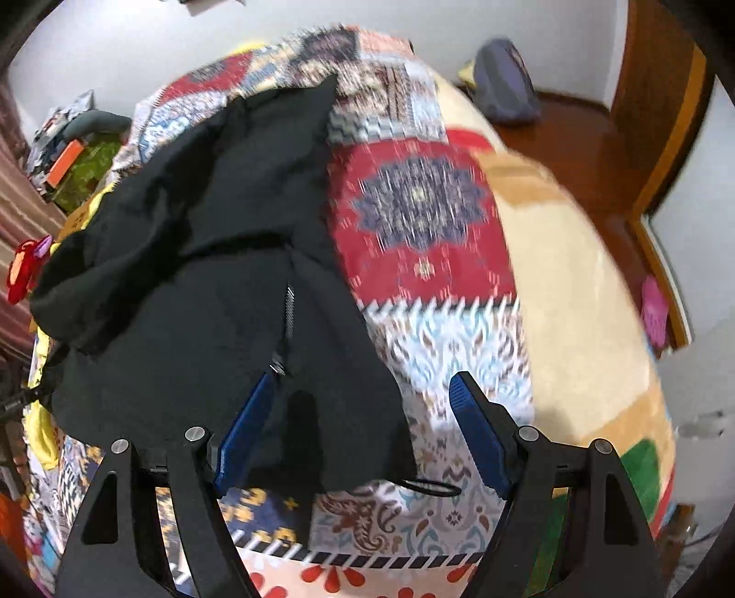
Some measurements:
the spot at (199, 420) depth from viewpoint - 14 centimetres
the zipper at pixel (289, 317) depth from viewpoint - 17 centimetres
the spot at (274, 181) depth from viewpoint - 23 centimetres
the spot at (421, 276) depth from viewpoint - 19 centimetres
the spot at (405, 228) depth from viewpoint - 21 centimetres
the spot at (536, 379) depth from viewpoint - 15 centimetres
